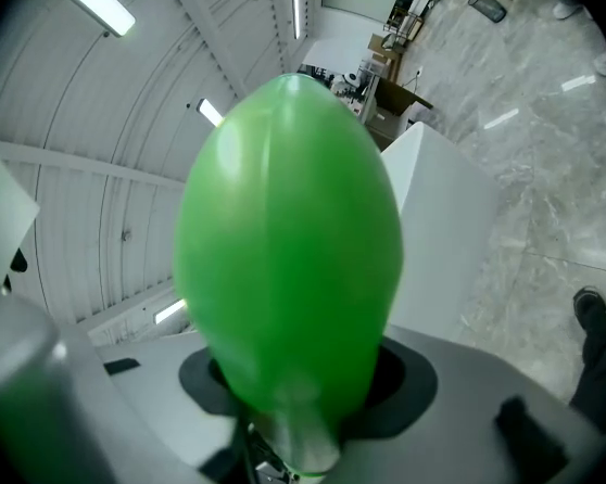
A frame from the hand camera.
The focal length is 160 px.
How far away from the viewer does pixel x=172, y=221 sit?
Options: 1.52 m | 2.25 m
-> 2.25 m
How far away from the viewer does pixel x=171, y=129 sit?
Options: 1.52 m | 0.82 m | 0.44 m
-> 1.52 m
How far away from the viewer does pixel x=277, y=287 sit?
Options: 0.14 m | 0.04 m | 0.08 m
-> 0.08 m
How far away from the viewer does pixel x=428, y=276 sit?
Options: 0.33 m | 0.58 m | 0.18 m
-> 0.58 m
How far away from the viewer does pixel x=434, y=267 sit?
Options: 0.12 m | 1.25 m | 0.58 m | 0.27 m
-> 0.58 m
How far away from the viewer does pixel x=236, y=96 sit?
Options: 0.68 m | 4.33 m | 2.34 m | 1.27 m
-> 2.34 m
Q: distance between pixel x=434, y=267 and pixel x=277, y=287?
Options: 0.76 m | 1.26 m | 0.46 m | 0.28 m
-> 0.76 m
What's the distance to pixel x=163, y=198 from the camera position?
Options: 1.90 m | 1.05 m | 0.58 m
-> 1.90 m
